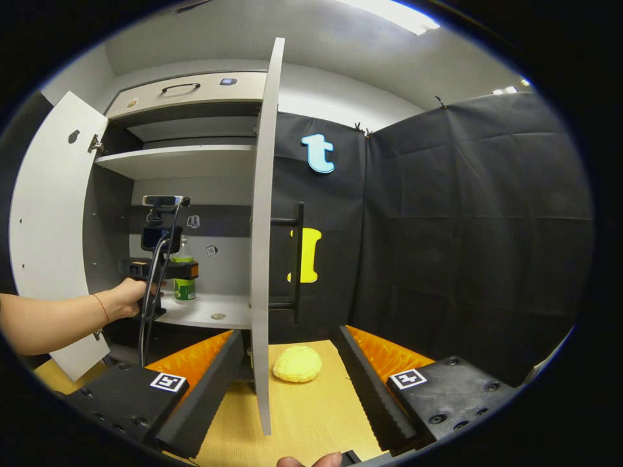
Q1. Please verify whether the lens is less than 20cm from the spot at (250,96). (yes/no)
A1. no

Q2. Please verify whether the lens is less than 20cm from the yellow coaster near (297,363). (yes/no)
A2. no

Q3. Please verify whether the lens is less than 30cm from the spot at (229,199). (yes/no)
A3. no

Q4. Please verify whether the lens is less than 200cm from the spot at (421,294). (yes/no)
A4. yes

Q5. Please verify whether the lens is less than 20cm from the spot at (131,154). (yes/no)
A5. no

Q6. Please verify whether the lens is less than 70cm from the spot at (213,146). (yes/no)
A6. yes

